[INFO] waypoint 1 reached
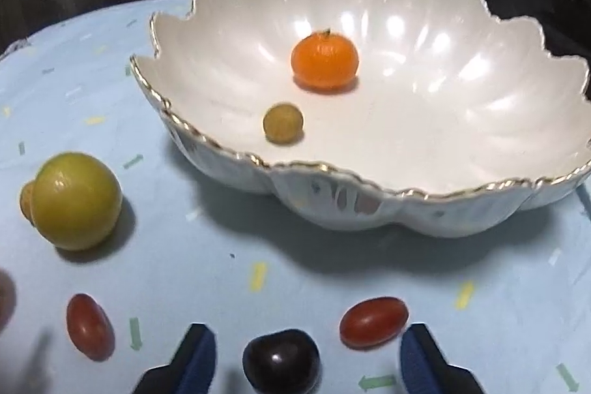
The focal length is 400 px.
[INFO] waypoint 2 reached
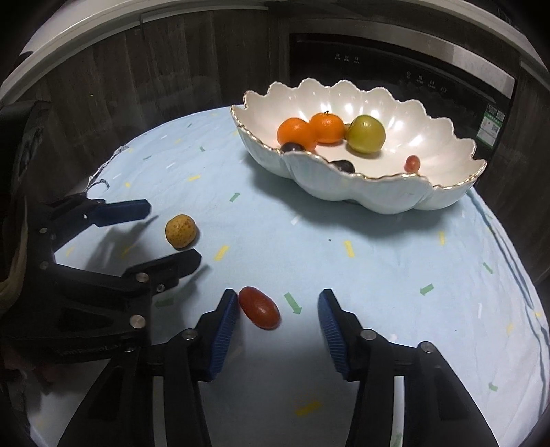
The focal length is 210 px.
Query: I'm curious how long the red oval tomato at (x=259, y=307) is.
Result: I'd say 3.2 cm.
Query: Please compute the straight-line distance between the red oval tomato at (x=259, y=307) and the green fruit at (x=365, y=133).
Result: Just about 20.2 cm.
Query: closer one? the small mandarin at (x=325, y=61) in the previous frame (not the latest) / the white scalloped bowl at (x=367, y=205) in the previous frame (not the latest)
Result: The white scalloped bowl, it seems.
